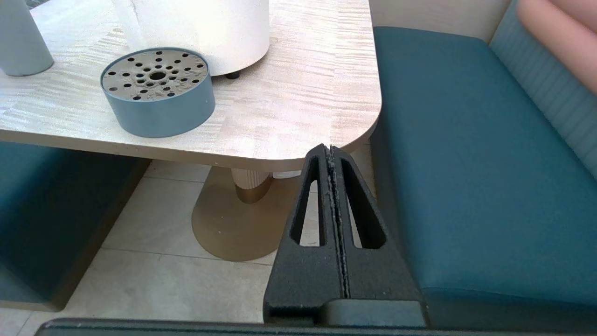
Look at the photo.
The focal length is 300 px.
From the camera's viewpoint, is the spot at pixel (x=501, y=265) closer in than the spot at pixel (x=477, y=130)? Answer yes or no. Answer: Yes
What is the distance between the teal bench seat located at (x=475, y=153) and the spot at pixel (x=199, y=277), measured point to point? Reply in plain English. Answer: The Euclidean distance from the teal bench seat located at (x=475, y=153) to the spot at pixel (x=199, y=277) measures 0.903 metres.
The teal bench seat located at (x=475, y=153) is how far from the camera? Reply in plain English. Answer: The range from the camera to the teal bench seat located at (x=475, y=153) is 0.799 metres.
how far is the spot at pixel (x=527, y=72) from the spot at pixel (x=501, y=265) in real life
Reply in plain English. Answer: The segment joining the spot at pixel (x=501, y=265) and the spot at pixel (x=527, y=72) has a length of 0.834 metres.
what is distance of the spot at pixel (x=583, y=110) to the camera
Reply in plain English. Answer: The camera is separated from the spot at pixel (x=583, y=110) by 0.828 metres.
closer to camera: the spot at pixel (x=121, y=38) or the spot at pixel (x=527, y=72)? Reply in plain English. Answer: Of the spot at pixel (x=527, y=72) and the spot at pixel (x=121, y=38), the one nearer the lens is the spot at pixel (x=121, y=38).
